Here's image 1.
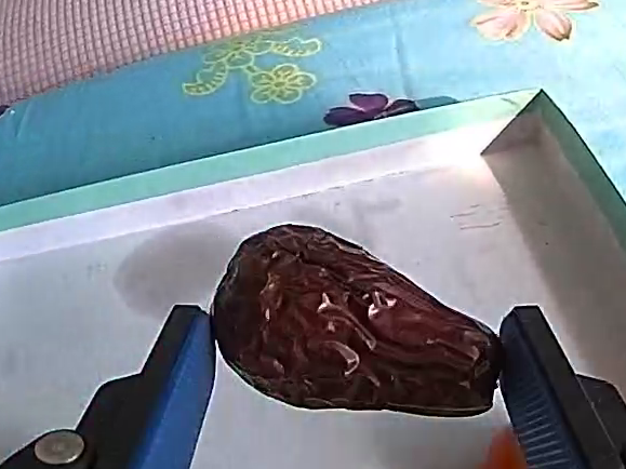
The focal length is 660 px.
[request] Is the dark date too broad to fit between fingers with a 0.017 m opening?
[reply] Yes.
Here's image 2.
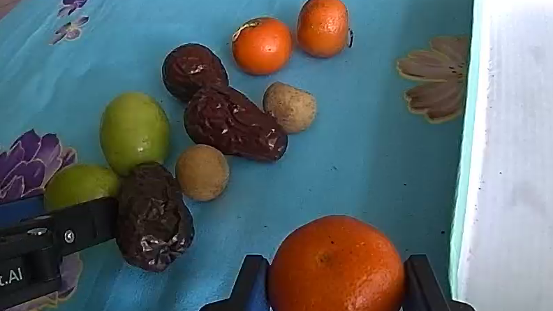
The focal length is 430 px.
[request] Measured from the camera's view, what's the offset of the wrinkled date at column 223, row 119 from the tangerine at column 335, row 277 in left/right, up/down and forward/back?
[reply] Left: 0.051 m; up: 0.047 m; forward: 0.090 m.
